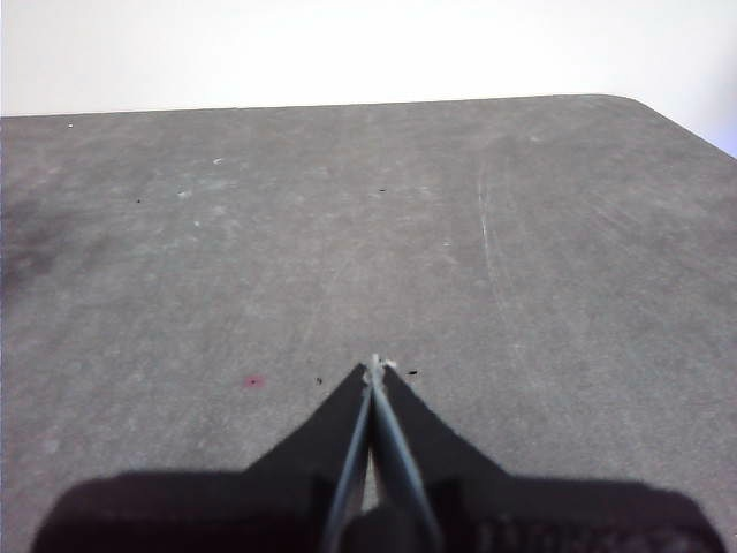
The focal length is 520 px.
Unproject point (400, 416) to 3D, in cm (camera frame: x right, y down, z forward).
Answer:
(0.4, 2.7, 9.8)

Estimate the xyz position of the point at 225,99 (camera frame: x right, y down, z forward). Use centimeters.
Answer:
(-20.8, -23.9, 71.1)

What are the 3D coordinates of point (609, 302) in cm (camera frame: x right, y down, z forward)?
(15.5, 1.8, 34.8)

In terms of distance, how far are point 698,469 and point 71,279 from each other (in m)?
0.402

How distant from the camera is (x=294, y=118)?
2.260 feet

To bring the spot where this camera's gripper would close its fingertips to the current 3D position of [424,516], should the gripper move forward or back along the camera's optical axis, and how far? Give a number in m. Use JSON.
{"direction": "back", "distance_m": 0.060}

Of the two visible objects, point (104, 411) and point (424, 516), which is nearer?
point (424, 516)

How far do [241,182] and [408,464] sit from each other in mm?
471

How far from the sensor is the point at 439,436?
9.1cm

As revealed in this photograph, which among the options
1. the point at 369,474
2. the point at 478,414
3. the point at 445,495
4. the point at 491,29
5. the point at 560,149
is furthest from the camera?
the point at 491,29

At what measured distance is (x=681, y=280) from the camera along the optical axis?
14.45 inches

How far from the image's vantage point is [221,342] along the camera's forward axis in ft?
1.044

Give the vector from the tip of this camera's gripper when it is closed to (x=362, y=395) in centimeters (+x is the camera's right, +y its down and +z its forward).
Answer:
(-0.3, -0.1, -2.7)

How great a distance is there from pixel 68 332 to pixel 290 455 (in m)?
0.302

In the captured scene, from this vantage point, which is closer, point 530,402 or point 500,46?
point 530,402

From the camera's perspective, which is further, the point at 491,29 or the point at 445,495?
the point at 491,29

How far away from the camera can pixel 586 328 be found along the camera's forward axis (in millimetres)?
325

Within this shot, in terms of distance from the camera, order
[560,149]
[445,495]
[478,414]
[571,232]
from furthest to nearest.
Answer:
[560,149] → [571,232] → [478,414] → [445,495]

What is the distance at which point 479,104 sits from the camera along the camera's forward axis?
72.9 cm

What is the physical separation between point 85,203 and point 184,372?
26.9 centimetres

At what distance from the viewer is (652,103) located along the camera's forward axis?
2.465 feet

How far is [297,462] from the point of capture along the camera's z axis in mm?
81

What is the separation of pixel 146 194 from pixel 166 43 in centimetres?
28.1

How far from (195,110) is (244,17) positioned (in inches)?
5.63

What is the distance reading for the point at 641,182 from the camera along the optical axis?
50.3 cm

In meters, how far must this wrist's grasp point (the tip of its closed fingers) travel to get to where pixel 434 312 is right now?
0.210

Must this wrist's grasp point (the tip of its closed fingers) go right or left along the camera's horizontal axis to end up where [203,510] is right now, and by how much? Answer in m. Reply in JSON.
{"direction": "left", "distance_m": 0.017}
